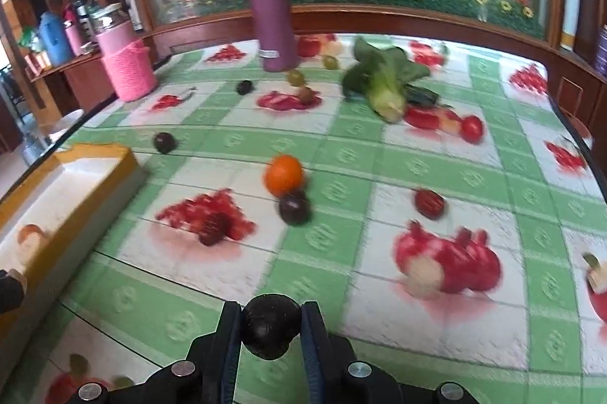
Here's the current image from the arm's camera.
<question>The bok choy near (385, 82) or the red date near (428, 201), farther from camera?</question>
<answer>It would be the bok choy.</answer>
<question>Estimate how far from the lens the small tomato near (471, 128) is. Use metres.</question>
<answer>Depth: 0.261m.</answer>
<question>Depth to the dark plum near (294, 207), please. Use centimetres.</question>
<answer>About 22.3cm.</answer>
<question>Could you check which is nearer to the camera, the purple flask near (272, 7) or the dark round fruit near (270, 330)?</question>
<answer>The dark round fruit is in front.</answer>
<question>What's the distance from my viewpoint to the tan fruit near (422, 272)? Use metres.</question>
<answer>Around 0.173m.</answer>
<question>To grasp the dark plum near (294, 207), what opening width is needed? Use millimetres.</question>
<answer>24mm or so.</answer>
